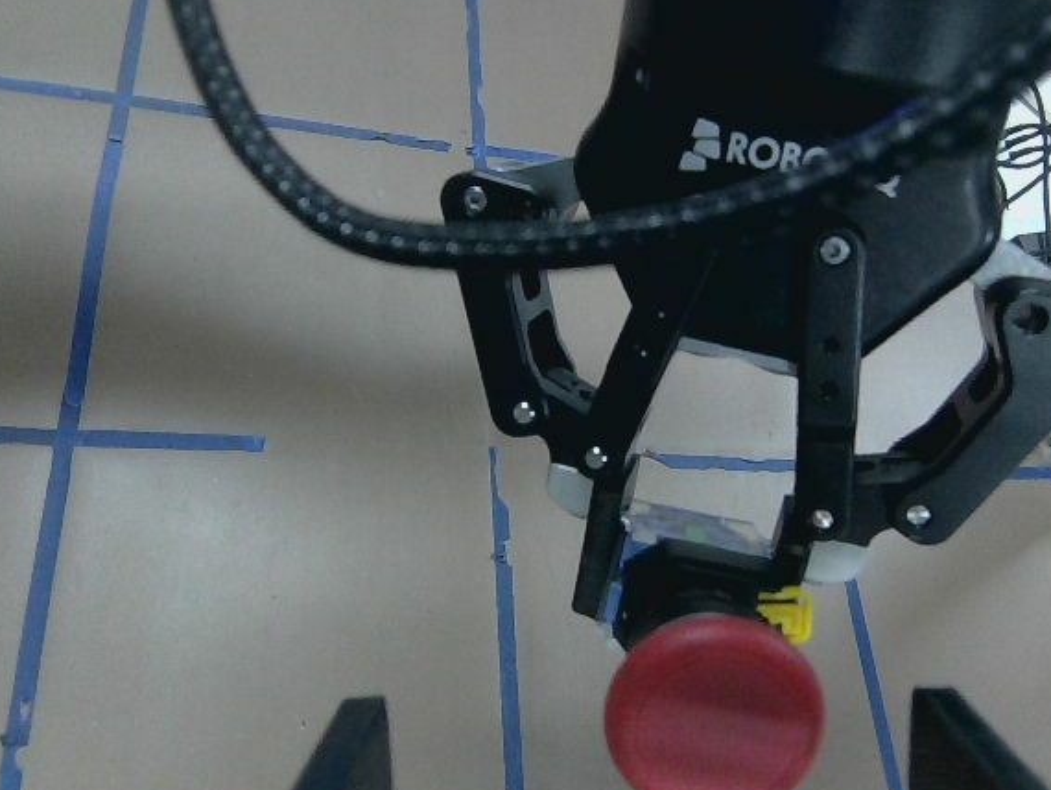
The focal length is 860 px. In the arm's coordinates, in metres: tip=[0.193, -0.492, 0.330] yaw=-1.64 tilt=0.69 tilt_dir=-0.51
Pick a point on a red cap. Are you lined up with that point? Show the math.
Red cap: at (712, 709)
Going straight down, the gripper lands at: (643, 713)
Offset right in the picture ≈ 0.008 m
Offset up in the picture ≈ 0.000 m
Picture right, in the arm's axes = (cos(yaw), sin(yaw)) = (cos(-1.64), sin(-1.64)) = (-0.069, -0.998)
Picture up, in the arm's axes = (-sin(yaw), cos(yaw)) = (0.998, -0.069)
Move = offset right × picture right + offset up × picture up = 0.008 × (-0.069, -0.998) + 0.000 × (0.998, -0.069) = (-0.001, -0.008) m
Target = tip + move = (0.193, -0.492) + (-0.001, -0.008) = (0.192, -0.500) m
Distance to move = √((-0.001)² + (-0.008)²) = 0.008 m
Lined up (within 0.02 m)? 0.008 < 0.02, so yes
